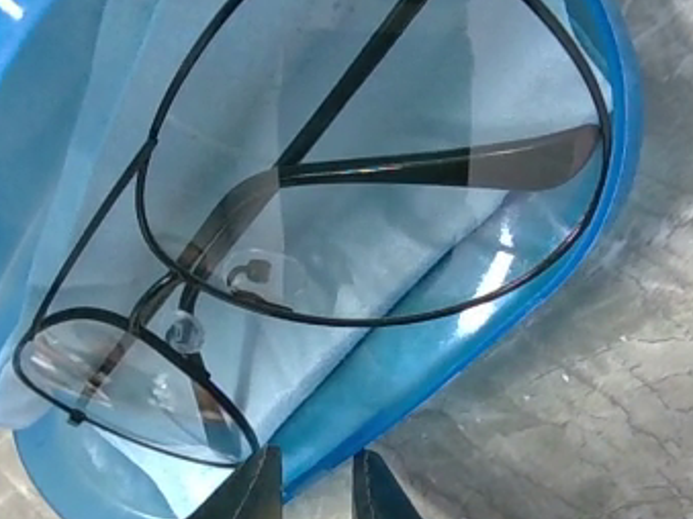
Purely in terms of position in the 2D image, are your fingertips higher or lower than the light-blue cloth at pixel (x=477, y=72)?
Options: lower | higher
lower
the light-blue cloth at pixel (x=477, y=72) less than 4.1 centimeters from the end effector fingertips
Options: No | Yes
No
